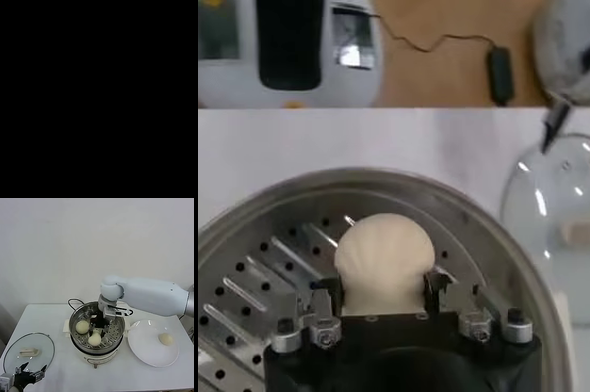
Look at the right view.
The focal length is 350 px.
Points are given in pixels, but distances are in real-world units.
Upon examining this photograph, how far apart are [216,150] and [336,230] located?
209 mm

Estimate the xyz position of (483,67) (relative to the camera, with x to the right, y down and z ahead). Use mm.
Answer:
(349, -510, 1434)

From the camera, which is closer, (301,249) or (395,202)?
(301,249)

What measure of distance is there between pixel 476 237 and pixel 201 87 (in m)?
0.868

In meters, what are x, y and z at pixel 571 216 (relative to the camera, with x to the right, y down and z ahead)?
(0.260, 0.031, 0.537)

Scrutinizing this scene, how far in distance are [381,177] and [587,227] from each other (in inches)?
16.54

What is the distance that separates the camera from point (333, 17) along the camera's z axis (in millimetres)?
1017

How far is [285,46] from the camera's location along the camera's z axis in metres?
0.852

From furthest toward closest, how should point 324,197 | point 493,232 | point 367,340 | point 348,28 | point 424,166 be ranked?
1. point 348,28
2. point 424,166
3. point 324,197
4. point 493,232
5. point 367,340

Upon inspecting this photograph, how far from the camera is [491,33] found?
1.464 m

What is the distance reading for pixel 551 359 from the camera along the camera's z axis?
27.2 centimetres

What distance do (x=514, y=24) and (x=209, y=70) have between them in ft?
4.021

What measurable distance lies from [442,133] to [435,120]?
0.022m

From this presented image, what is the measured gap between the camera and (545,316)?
0.270m

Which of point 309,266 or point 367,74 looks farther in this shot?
point 367,74

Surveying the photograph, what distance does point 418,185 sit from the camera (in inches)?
9.60

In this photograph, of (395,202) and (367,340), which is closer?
(367,340)

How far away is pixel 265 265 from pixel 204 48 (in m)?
0.832

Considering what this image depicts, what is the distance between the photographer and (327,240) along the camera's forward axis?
28.2cm

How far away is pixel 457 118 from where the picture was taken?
0.508m

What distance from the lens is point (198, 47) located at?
2.819 feet

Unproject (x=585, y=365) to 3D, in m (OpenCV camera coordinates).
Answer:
(0.279, 0.249, 0.529)

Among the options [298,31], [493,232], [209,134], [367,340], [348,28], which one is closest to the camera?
[367,340]
